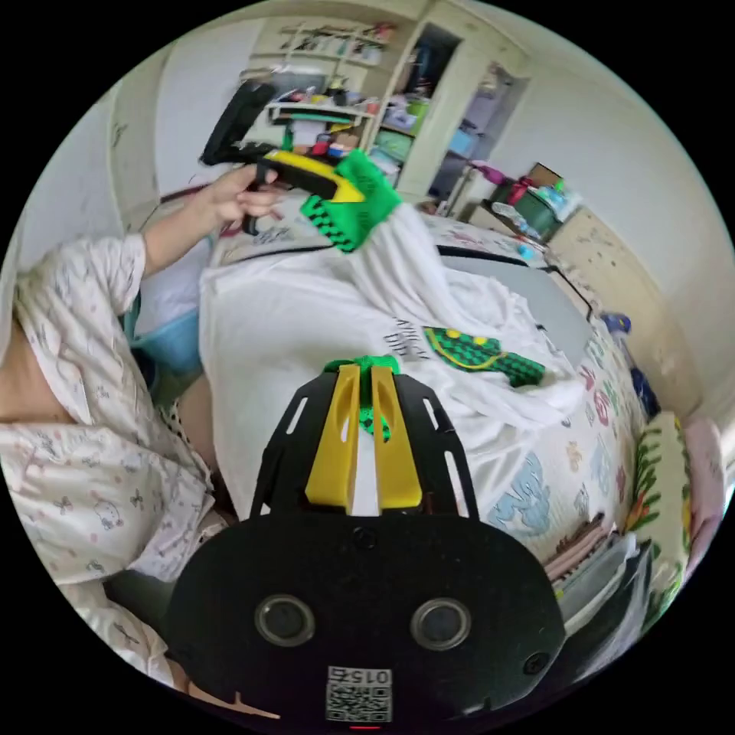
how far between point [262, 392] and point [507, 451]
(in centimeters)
Approximately 39.0 centimeters
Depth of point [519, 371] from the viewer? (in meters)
Approximately 0.391 meters
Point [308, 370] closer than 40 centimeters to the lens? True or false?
True
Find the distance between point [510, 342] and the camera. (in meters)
Approximately 0.447 meters
